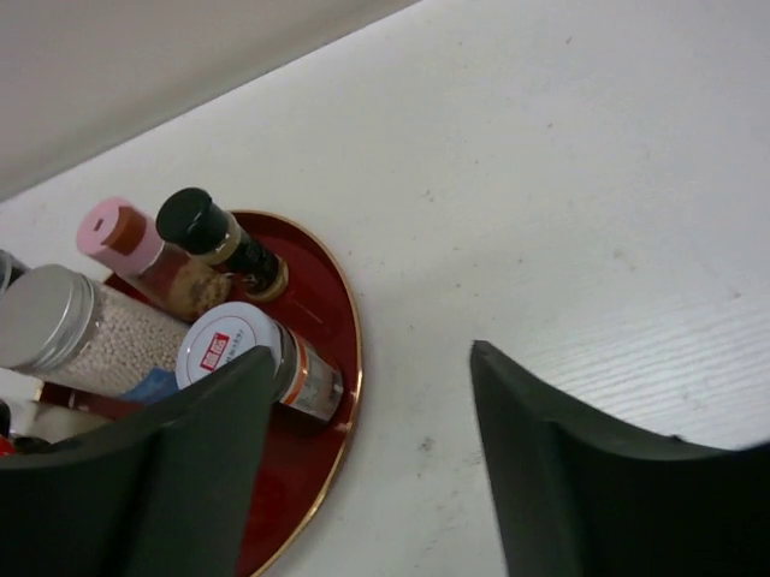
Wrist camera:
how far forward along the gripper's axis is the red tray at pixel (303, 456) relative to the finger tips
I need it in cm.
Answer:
3.8 cm
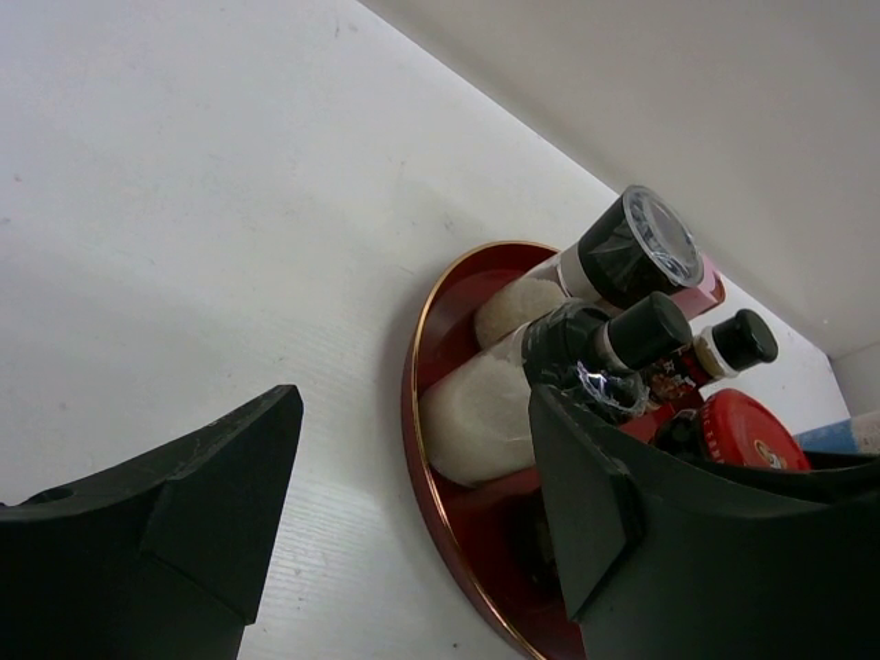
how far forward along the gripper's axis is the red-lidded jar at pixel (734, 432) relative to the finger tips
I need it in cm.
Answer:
2.4 cm
